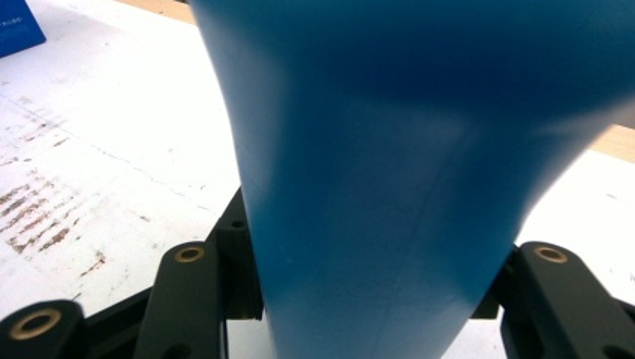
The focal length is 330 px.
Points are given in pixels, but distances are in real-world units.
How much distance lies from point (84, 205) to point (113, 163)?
3.8 centimetres

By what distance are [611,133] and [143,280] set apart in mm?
364

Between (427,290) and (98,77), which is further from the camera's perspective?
(98,77)

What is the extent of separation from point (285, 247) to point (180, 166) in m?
0.192

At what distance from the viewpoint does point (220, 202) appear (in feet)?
0.683

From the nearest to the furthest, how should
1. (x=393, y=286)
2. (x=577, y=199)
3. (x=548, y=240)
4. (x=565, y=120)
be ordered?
(x=565, y=120), (x=393, y=286), (x=548, y=240), (x=577, y=199)

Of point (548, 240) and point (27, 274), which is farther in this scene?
point (548, 240)

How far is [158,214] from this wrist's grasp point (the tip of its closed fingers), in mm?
139

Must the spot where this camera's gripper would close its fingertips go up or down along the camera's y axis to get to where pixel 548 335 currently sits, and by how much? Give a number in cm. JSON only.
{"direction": "down", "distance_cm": 2.0}

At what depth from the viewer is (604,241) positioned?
193mm

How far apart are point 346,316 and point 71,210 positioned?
0.677ft

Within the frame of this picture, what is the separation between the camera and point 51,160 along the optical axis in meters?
0.231

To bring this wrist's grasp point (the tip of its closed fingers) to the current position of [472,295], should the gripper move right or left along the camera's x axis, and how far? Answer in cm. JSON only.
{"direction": "right", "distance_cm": 2.5}

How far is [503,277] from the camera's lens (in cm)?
7.6

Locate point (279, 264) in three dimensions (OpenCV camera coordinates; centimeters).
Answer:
(-0.8, 1.7, 6.5)

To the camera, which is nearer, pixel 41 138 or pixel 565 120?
pixel 565 120

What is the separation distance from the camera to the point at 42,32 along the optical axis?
35.7 cm

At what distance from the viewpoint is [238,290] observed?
80 millimetres

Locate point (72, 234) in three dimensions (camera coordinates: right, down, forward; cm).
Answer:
(-14.3, 3.2, 18.9)

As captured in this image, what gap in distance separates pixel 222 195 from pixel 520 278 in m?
0.178

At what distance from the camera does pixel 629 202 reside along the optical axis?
214 mm

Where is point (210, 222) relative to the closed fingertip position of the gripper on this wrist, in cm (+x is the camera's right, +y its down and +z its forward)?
(-7.3, 2.0, 8.5)

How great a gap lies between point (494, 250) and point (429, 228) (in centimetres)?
1.8

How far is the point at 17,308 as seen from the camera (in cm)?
15.8

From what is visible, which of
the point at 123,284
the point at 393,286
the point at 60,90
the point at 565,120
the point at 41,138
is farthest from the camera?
the point at 60,90

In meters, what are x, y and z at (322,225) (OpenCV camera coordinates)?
(0.001, 0.008, 0.054)

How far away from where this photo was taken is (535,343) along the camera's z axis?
0.066 metres
